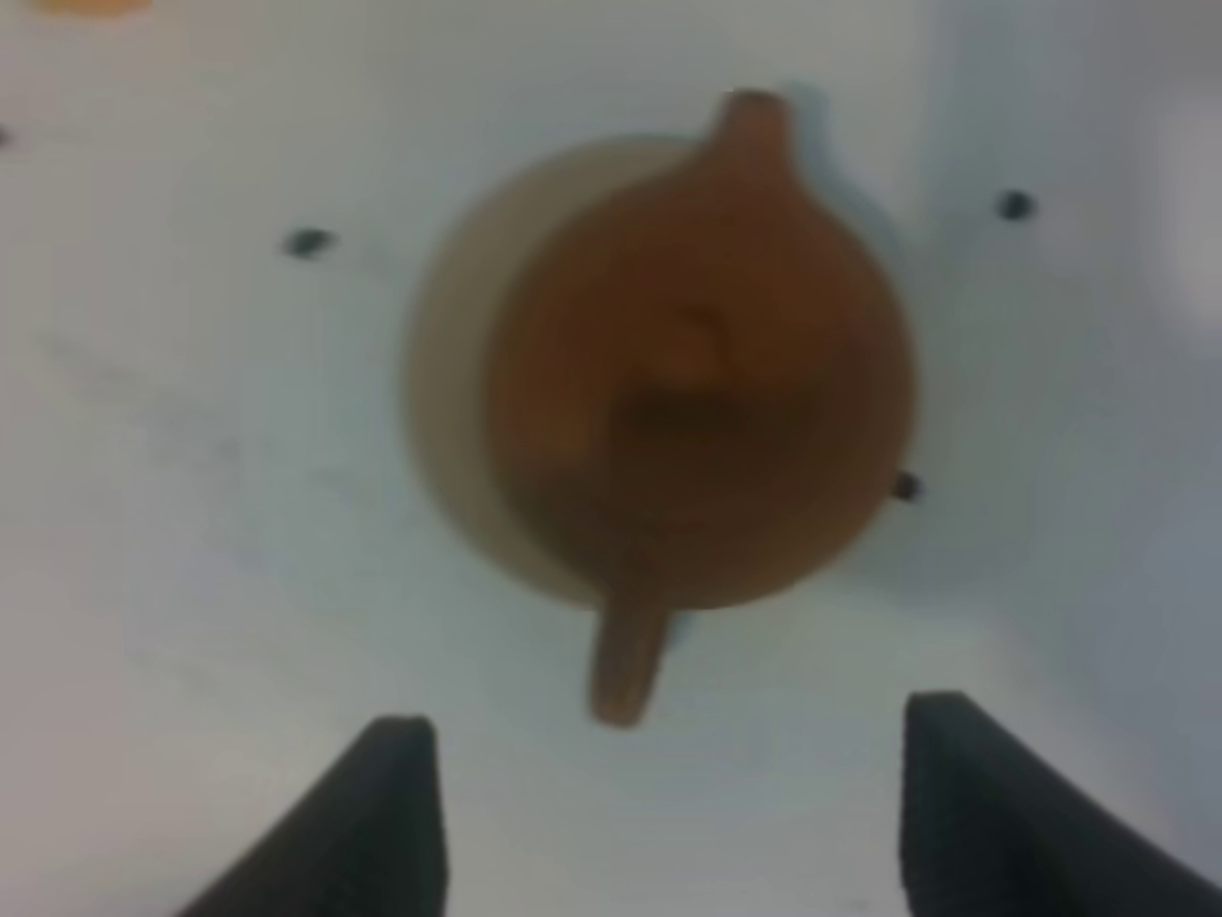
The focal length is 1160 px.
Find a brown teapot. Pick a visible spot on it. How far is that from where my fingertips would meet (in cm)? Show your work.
Where the fingertips would meet: pixel (639, 751), depth ~ 12.0 cm
Brown teapot: pixel (699, 402), depth ~ 20.6 cm
Ahead = object depth - fingertip depth = 20.6 - 12.0 = 8.6 cm
Right of the fingertips ~ 1.2 cm
Down from the fingertips ~ -4.1 cm
Straight-line distance = sqrt(ahead**2 + right**2 + down**2) = sqrt(8.6**2 + 1.2**2 + (-4.1)**2) = 9.6 cm
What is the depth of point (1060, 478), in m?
0.278
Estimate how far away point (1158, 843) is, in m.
0.277
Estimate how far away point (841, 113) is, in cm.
27.9
